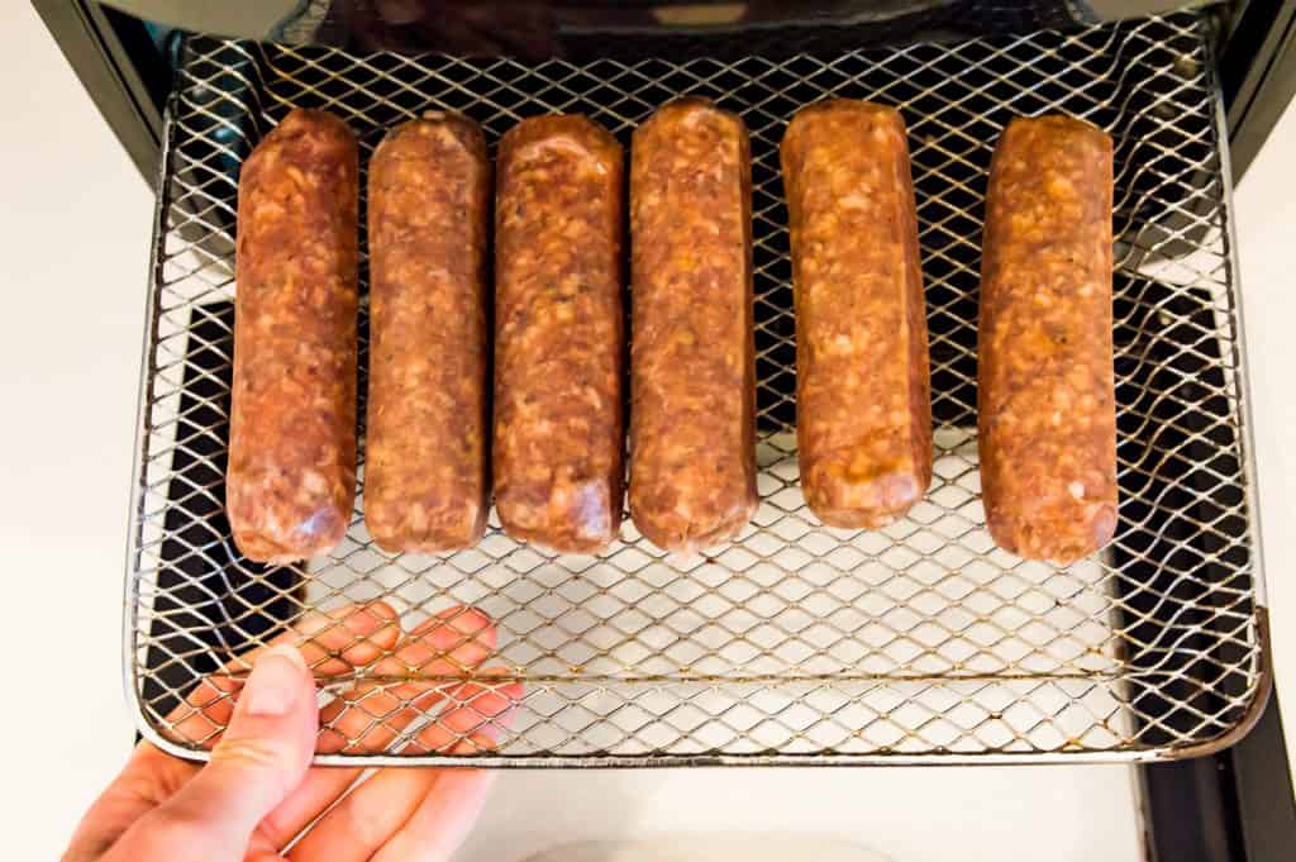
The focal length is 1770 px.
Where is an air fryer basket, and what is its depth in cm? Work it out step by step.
Location: (786, 574)
Edge pixels: (141, 448), (1244, 456)
Span in pixels = sqrt((1244 - 141)^2 + (456 - 448)^2) = 1103 px
True span: about 29.7 cm
Depth = focal length * true span / span in pixels = 1770 * 29.7 / 1103 = 47.7 cm
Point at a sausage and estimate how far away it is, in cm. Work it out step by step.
Location: (295, 343)
Edge pixels: (284, 561), (304, 110)
Span in pixels = sqrt((304 - 284)^2 + (561 - 110)^2) = 451 px
True span: about 11.2 cm
Depth = focal length * true span / span in pixels = 1770 * 11.2 / 451 = 44.0 cm
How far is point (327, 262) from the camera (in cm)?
44.7
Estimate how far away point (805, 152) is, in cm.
44.3
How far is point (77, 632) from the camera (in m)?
0.510
